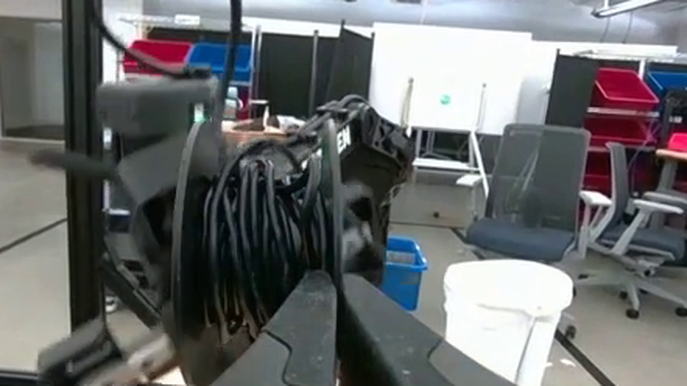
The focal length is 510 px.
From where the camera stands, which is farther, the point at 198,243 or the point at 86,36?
the point at 86,36

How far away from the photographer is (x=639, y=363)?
2687 mm

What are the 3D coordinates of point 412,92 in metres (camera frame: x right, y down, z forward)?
(0.646, -0.968, 5.003)

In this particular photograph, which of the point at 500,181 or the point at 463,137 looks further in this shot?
the point at 463,137

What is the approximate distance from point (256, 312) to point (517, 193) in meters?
3.173

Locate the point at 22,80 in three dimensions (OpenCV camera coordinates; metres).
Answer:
(-3.686, -1.304, 5.437)

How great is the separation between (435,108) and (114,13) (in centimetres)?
341.3

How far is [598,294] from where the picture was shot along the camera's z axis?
11.898 ft

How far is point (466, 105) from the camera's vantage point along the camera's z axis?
16.532ft

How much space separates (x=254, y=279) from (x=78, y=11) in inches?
21.82

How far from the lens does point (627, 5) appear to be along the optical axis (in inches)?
216.89

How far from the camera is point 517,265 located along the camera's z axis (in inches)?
78.72

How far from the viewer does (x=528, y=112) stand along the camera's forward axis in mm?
5062

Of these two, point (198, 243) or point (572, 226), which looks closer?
point (198, 243)

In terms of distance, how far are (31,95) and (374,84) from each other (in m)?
3.920

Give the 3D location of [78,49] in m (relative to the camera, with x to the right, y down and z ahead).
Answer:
(-0.302, -0.165, 0.549)

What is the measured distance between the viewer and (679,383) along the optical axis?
2.534 meters

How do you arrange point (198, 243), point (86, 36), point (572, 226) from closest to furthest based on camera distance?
point (198, 243), point (86, 36), point (572, 226)

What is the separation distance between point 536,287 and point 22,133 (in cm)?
587.2

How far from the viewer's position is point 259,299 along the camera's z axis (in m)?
0.117

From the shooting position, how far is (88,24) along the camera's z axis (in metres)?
0.547

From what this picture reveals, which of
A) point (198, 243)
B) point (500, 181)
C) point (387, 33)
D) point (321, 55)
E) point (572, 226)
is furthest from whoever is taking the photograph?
point (387, 33)

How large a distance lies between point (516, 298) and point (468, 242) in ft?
3.640
